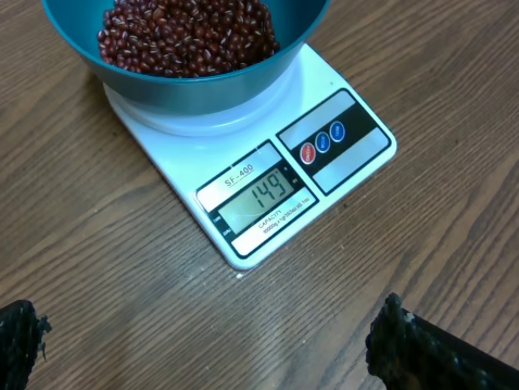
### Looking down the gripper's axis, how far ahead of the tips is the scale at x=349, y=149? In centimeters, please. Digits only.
17.0

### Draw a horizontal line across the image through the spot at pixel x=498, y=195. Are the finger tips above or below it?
below

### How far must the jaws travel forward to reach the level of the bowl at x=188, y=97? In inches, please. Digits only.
4.8

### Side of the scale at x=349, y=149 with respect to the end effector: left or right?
right

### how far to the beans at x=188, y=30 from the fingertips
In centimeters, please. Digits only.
19.8

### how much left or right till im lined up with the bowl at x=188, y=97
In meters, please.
left: 0.012

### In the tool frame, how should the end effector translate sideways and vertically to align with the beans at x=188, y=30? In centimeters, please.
left: 1.5, up: 6.8

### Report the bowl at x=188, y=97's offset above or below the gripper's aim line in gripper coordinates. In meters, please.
up: 0.037

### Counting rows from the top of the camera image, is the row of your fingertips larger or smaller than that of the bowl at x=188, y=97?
larger

